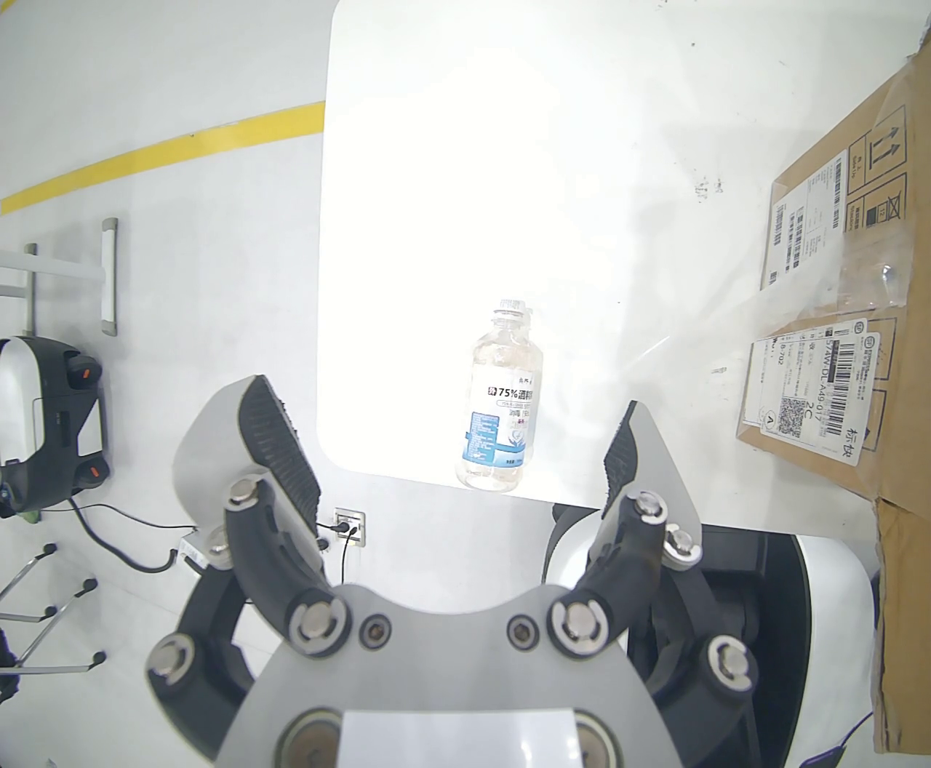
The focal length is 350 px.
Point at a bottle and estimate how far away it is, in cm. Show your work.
Position in the image: (505, 358)
Opposite edges: (489, 490), (516, 300)
Size in pixels = √((516 - 489)² + (490 - 300)²) = 192 px
Actual size ≈ 17.8 cm
Depth = focal length × actual size / size in pixels = 350 × 17.8 / 192 = 32.4 cm
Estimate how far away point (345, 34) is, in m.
0.387
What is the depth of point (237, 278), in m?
1.176
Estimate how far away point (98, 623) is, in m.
1.554
